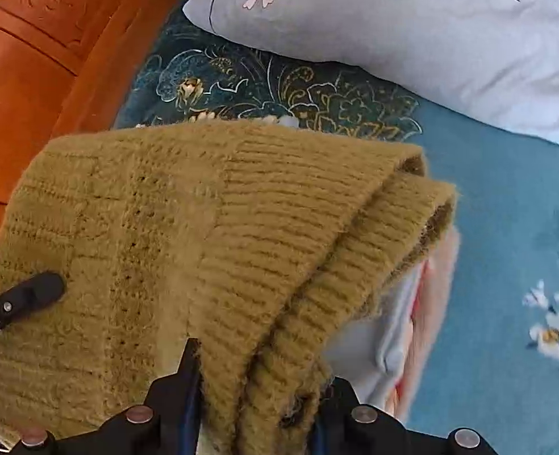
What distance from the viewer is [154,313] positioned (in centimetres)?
14.3

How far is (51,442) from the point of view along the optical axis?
0.198 ft

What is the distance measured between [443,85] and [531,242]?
0.675 feet

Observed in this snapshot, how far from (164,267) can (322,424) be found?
9.3 centimetres

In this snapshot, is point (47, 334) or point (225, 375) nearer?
point (225, 375)

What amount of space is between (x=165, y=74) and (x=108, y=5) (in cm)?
19.5

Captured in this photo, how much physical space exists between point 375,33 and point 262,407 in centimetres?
40.9

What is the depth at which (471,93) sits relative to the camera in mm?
351

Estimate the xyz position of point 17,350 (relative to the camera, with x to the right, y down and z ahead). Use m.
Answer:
(-0.144, 0.066, 0.145)

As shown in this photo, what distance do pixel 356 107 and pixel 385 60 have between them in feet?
0.267

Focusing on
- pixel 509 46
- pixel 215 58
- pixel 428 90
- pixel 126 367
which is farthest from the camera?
pixel 215 58

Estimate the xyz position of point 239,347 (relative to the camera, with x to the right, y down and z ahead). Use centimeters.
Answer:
(-1.1, 3.5, 9.7)

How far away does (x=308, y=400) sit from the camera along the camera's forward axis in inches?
3.58

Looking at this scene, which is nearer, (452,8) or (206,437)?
(206,437)

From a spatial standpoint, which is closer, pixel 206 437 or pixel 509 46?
pixel 206 437

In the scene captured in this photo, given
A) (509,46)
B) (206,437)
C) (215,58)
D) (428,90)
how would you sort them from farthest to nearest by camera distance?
(215,58), (428,90), (509,46), (206,437)

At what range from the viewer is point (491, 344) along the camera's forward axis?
0.315 m

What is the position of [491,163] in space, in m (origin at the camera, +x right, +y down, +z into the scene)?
(0.254, -0.081, 0.361)

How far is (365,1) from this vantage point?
1.109 feet

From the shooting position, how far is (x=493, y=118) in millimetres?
356

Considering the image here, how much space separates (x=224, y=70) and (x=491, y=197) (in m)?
0.449

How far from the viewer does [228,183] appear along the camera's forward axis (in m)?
0.134

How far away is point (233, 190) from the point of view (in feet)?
0.429
